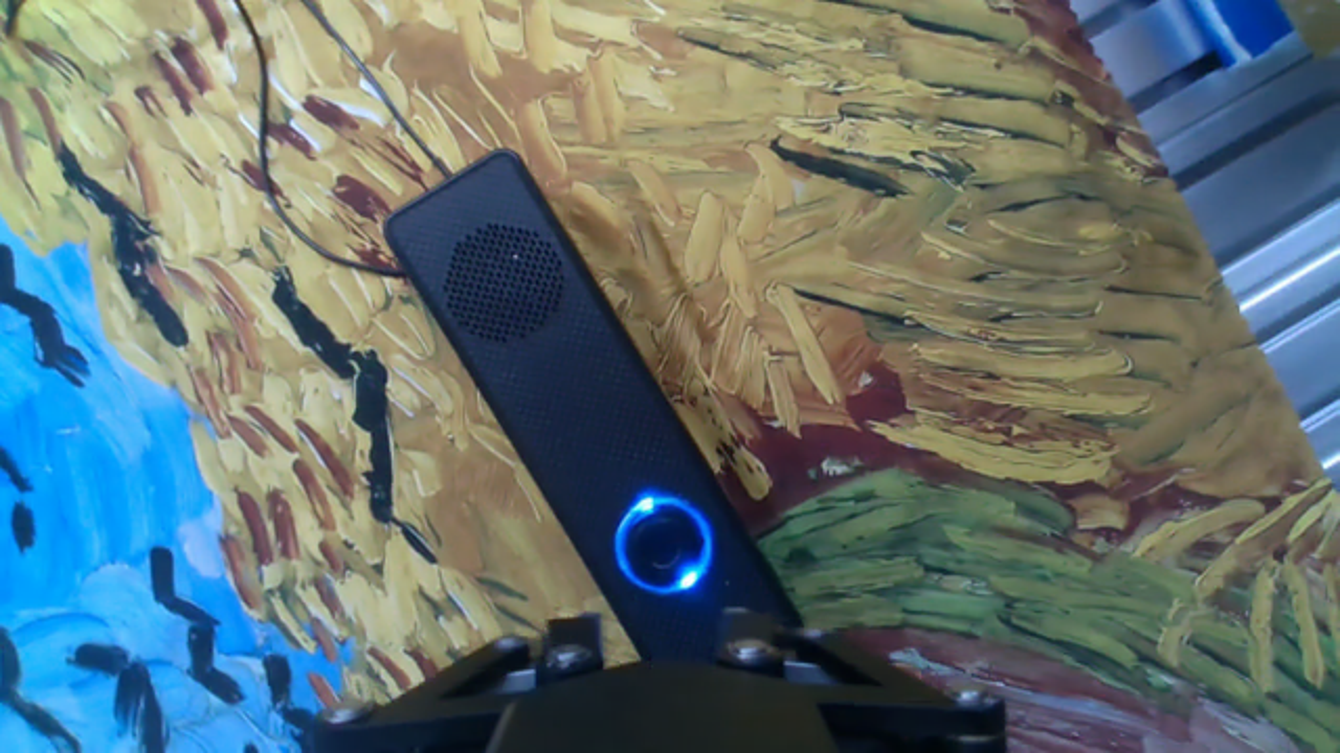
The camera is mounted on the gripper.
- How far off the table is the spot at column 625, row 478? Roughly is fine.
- Its height is 5 centimeters.
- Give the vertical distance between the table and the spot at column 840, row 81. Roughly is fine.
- Its height is 0 centimeters.
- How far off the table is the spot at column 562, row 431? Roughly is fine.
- Its height is 5 centimeters.
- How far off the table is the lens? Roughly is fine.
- It's 36 centimeters up.
